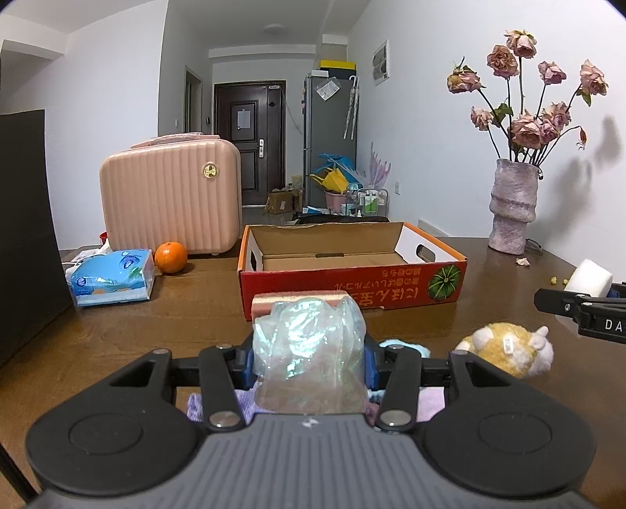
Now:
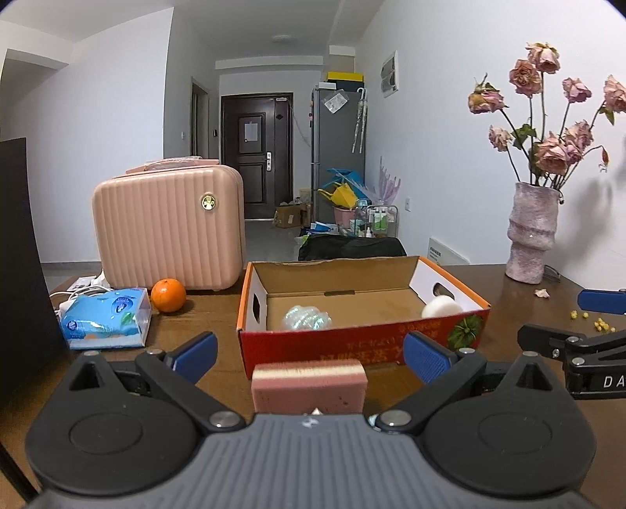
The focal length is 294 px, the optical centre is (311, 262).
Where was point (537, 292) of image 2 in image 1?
[518, 260]
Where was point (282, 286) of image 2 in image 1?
[276, 248]
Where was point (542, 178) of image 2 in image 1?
[521, 155]
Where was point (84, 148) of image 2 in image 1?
[79, 136]
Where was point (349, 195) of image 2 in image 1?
[340, 180]
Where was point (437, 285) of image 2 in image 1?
[420, 246]
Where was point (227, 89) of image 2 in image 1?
[220, 77]
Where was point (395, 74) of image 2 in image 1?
[386, 63]
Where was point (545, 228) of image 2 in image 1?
[525, 201]
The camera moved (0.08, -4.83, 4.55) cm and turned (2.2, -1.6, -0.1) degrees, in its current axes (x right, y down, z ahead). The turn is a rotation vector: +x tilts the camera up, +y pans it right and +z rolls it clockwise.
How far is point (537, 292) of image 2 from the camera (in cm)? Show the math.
Same point in image 1: (518, 260)
Lens distortion: too large to triangulate
Depth by eye ≈ 50.4 cm
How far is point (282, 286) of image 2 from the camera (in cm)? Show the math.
Same point in image 1: (276, 248)
Lens distortion: small
With the camera's turn undone = (276, 248) rotated by (-2.2, 1.6, 0.1) degrees = (284, 259)
Disparity in y = 259 − 286 = -27 px
Pixels from centre = 259 − 262 = -3 px
Depth = (focal length × move down − pixels from centre × move ahead) / disparity = (294 × (-4.83) − (-3) × 4.55) / (-27) = (-1420.02 − (-13.65)) / (-27) = -1406.37 / (-27) = 52.1 cm
